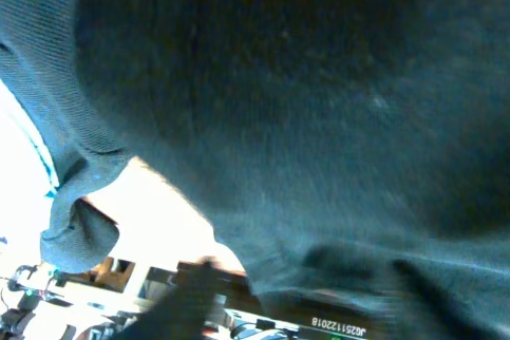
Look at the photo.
1. Which half of the photo could you skip when looking for the part of the light blue garment at (11, 182), left or right?
right
2. Is a leftward sweep from the image centre the one that risks meeting the light blue garment at (11, 182)?
yes
